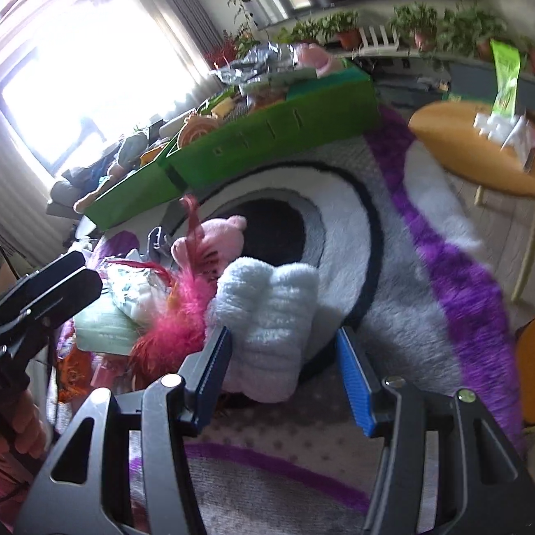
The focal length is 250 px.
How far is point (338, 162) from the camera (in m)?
0.24
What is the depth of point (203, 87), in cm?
206.0
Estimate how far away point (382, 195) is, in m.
0.19
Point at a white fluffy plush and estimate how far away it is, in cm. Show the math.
Position in the image: (268, 305)
Edge pixels: (207, 313), (307, 339)
Size in pixels = sqrt((307 - 207)^2 + (339 - 313)^2) = 103 px
True size: about 5.1 cm
Distance = focal length * true size / size in pixels = 250 * 5.1 / 103 = 12.4 cm
